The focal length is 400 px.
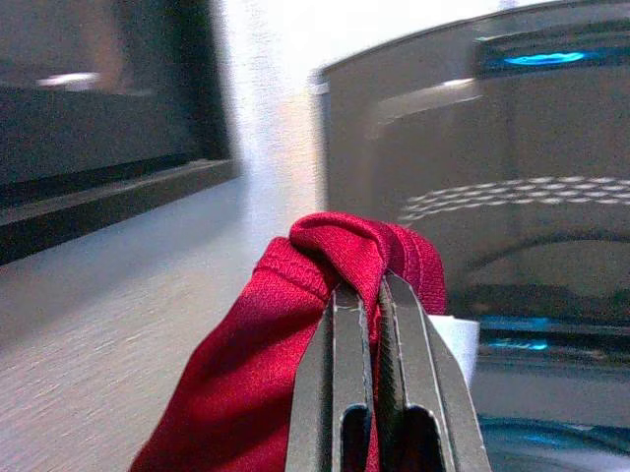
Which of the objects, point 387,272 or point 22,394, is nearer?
point 387,272

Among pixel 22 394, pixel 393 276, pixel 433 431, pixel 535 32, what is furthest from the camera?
pixel 535 32

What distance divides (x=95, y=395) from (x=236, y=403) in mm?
241

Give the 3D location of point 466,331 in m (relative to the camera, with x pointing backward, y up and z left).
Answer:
(-0.109, -0.027, -0.040)

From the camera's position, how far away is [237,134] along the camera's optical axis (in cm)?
57.4

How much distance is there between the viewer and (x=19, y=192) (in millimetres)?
266

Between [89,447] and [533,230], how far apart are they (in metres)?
0.408

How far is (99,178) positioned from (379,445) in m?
0.341

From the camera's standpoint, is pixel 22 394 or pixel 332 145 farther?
pixel 332 145

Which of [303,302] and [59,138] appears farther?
[59,138]

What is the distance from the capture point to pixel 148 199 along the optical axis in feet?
1.146

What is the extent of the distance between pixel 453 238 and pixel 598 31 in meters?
0.207

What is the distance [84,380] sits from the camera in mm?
284

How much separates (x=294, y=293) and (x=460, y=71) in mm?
329

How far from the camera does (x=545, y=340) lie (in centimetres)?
38.2

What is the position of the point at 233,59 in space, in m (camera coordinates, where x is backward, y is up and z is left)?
(-0.550, 0.241, 0.115)

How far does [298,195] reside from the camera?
59.4cm

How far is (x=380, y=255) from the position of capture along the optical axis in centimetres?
10.3

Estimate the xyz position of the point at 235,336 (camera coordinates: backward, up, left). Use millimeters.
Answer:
(-111, -28, 23)

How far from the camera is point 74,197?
0.295 m

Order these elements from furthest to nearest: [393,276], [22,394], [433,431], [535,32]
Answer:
[535,32]
[22,394]
[393,276]
[433,431]

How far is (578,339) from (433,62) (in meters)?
0.293

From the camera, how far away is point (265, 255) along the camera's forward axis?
11.9cm
